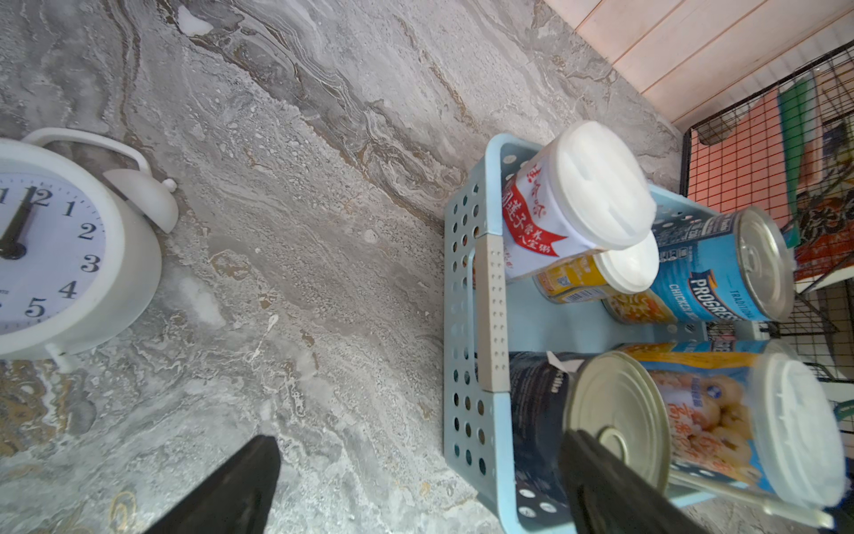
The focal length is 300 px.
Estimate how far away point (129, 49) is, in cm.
18.4
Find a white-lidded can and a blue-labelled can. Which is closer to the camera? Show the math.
White-lidded can: at (576, 203), depth ≈ 14.0 cm
Blue-labelled can: at (725, 277), depth ≈ 22.1 cm
Compare the depths: 14.0 < 22.1
Closer to the camera: white-lidded can
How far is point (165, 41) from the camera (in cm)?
19.3
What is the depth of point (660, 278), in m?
0.257
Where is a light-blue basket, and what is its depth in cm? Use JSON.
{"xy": [544, 325], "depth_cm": 27.3}
